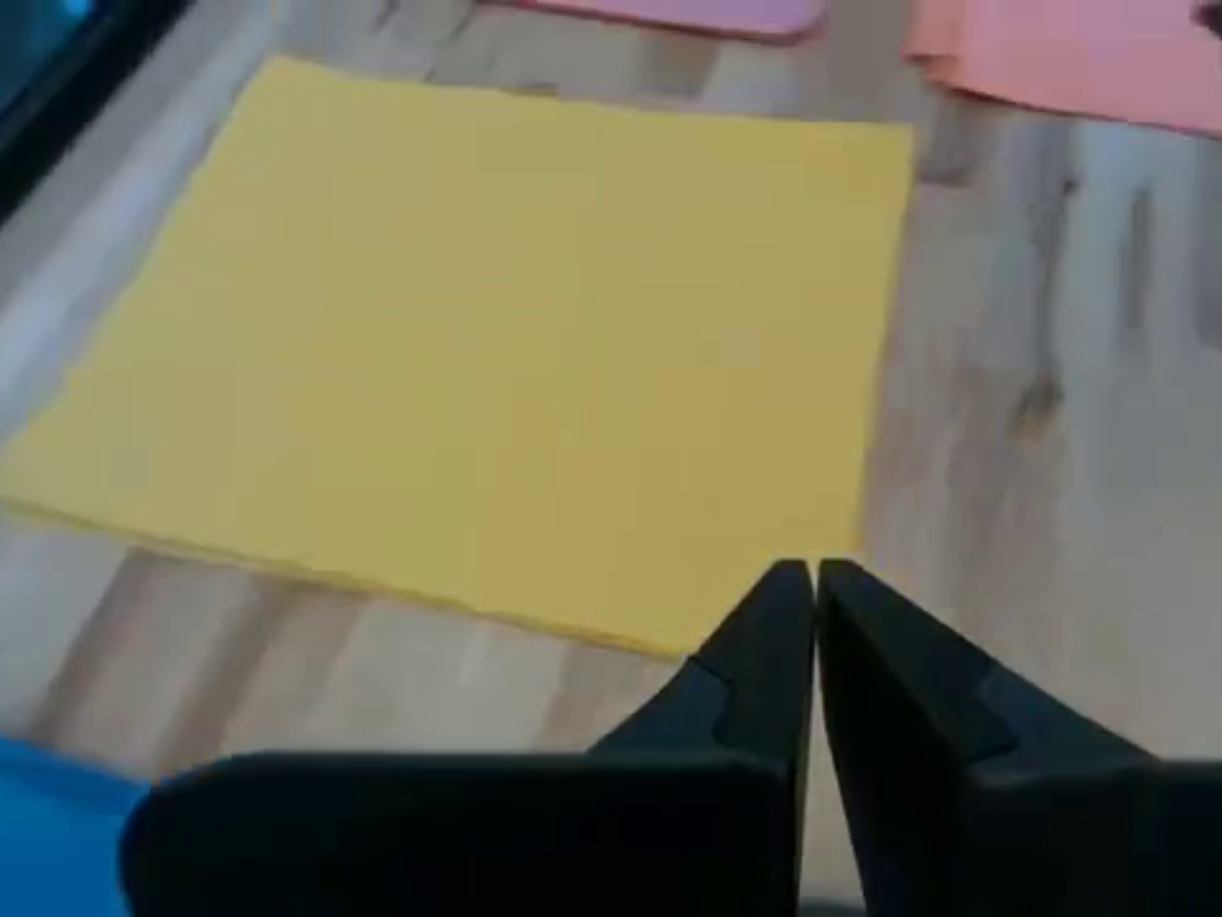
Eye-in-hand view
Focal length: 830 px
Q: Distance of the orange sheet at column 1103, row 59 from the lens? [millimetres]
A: Depth: 417mm.
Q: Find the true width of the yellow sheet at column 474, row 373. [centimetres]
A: About 32cm.
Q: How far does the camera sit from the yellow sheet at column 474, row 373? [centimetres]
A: Roughly 34cm from the viewpoint.
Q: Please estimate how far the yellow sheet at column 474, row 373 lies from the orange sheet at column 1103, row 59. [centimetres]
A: They're about 35cm apart.
